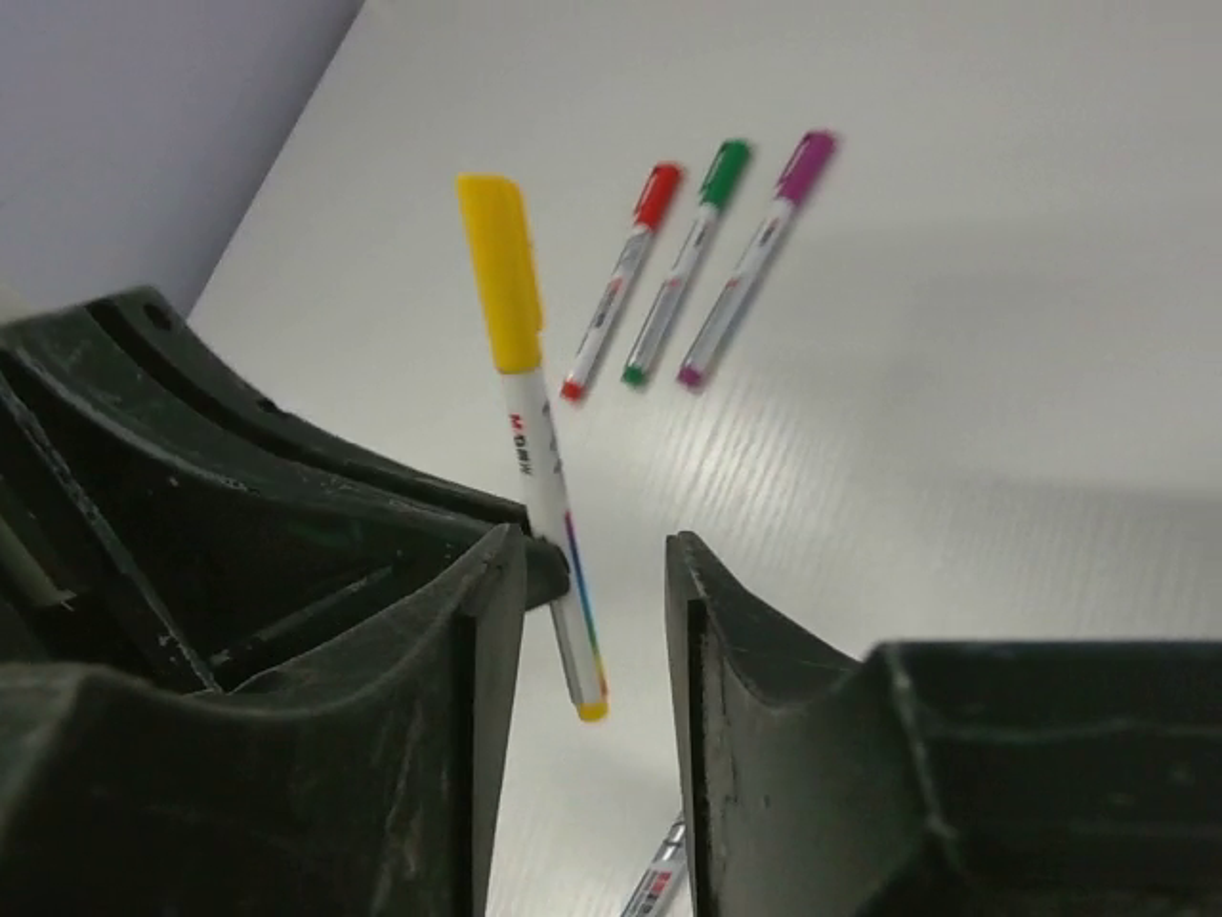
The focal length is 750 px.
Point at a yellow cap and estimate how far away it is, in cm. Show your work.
Location: (489, 199)
Opposite edges: (485, 176), (527, 371)
Apparent size = sqrt((527 - 485)**2 + (371 - 176)**2) = 199 px
Actual size ~ 4.1 cm
Distance from the camera = focal length * actual size / apparent size = 750 * 4.1 / 199 = 15.5 cm
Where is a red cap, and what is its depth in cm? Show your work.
Location: (669, 172)
Opposite edges: (643, 224), (671, 163)
Apparent size = sqrt((671 - 643)**2 + (224 - 163)**2) = 67 px
Actual size ~ 3.7 cm
Distance from the camera = focal length * actual size / apparent size = 750 * 3.7 / 67 = 41.4 cm
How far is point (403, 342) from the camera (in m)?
0.471
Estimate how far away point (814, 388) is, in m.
0.318
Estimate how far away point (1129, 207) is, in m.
0.281
